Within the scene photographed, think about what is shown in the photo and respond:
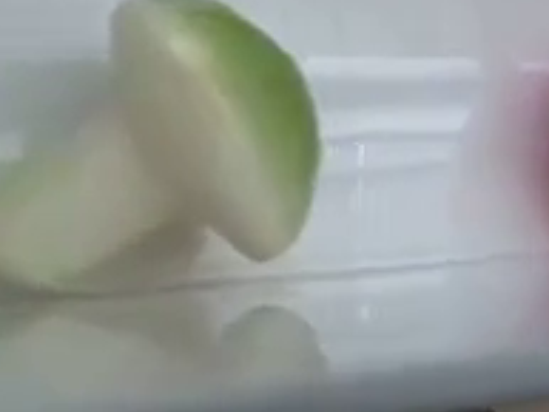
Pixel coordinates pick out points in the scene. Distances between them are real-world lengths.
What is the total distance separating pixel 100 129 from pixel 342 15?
0.133 ft

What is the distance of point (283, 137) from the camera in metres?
0.092

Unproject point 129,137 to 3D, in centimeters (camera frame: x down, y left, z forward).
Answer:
(-0.7, 1.5, 9.5)

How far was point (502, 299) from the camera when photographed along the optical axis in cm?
13.0

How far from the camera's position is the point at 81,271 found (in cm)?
9.8

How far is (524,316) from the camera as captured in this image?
13.1 cm

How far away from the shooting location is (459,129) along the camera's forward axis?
12.9cm

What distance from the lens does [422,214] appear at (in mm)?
124

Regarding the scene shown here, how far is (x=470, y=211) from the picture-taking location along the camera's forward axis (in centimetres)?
12.8

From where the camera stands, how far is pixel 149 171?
0.095m

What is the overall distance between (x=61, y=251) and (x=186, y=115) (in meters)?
0.020

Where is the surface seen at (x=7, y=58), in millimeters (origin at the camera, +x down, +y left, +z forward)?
(-16, 30, 101)

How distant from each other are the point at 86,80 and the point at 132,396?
3.6cm

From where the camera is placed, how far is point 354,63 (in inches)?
4.81

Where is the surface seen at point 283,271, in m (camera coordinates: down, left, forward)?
(0.008, -0.001, 0.113)
